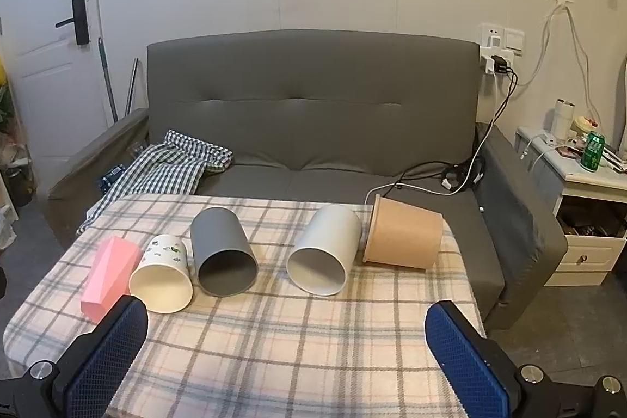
Suppose the brown paper cup @ [404, 233] leans over sideways onto the grey cup @ [226, 263]. Which side of the brown paper cup @ [404, 233] should be propped, right or left, camera's view?
(1) left
(2) right
Answer: (1) left
If a laser pointer's dot moved from the brown paper cup @ [404, 233] to the grey cup @ [226, 263] on a screen displaying this picture, would it travel right or left?
(1) right
(2) left
Answer: (2) left
